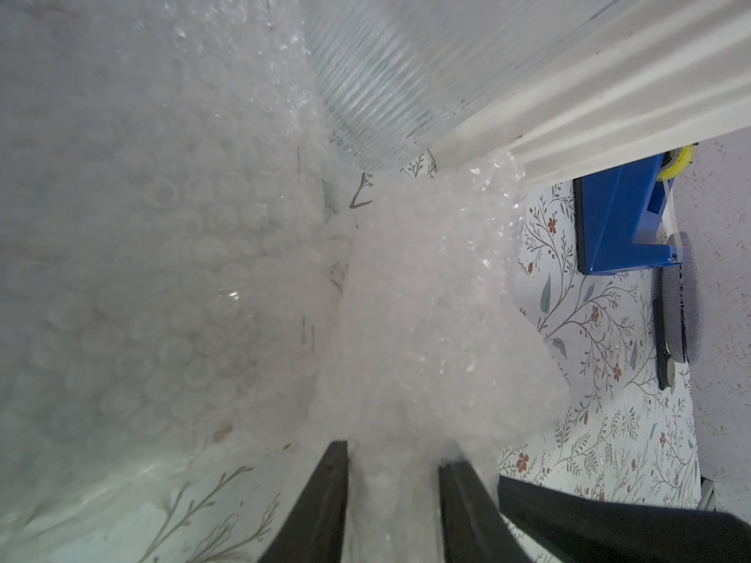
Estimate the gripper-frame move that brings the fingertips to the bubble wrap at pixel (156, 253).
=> Left: 3.4 inches, then up: 1.8 inches, then forward: 1.5 inches
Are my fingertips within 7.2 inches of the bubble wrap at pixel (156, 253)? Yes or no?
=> Yes
